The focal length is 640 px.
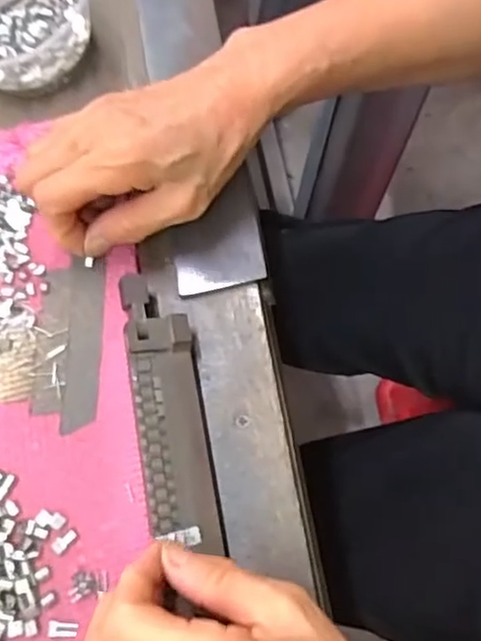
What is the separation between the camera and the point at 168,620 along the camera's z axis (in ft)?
0.82

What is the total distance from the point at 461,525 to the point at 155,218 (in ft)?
1.01

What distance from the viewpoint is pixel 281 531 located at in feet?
1.05

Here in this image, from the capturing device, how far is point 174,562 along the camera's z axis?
0.28 m

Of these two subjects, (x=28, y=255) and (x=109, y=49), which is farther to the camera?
(x=109, y=49)

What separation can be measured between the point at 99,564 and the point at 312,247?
27.6 centimetres

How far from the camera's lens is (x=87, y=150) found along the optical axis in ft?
1.02

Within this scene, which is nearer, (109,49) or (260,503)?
(260,503)

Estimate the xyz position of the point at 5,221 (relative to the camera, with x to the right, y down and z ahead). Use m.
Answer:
(-0.131, -0.056, 0.374)

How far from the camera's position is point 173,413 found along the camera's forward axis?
0.33 meters

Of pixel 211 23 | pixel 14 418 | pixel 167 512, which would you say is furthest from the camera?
pixel 211 23

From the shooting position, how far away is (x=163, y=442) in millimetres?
321

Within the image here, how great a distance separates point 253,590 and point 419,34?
281 millimetres

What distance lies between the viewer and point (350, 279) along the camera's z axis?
1.554 feet

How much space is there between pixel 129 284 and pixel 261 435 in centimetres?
10.7

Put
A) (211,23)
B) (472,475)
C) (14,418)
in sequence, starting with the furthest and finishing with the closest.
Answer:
1. (472,475)
2. (211,23)
3. (14,418)

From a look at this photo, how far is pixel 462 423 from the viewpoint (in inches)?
20.95

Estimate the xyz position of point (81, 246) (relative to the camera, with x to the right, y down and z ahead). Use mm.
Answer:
(-82, -39, 345)

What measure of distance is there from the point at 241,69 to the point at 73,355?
172 millimetres

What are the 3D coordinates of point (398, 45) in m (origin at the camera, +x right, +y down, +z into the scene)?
(0.083, -0.145, 0.325)

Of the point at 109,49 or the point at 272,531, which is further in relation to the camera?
the point at 109,49

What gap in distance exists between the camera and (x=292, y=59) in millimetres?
315

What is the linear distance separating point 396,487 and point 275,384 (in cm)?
19.7
